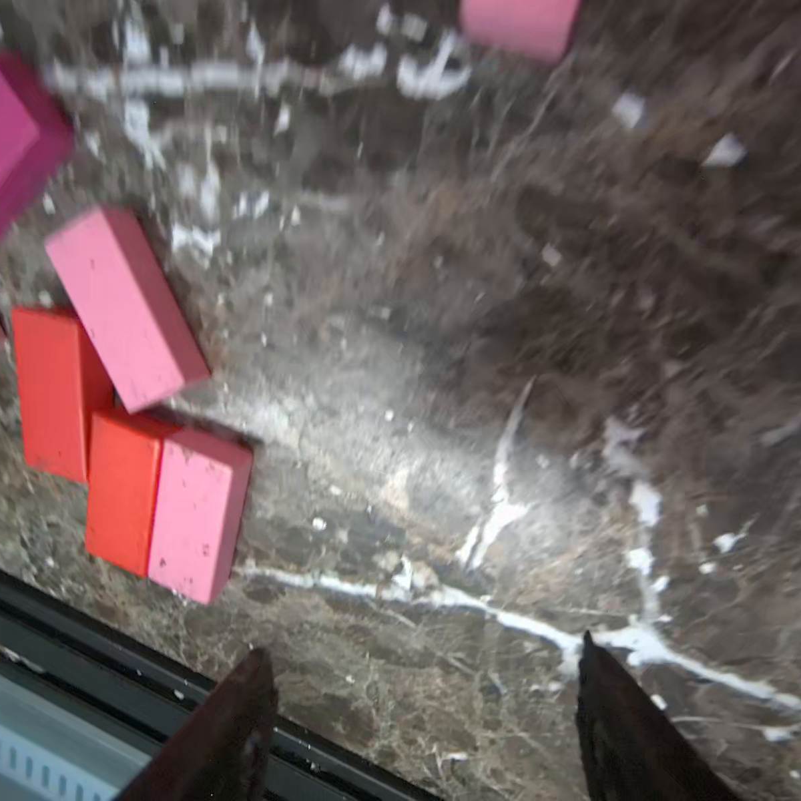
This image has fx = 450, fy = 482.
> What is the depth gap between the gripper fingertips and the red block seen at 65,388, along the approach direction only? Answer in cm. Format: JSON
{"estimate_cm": 9.1}
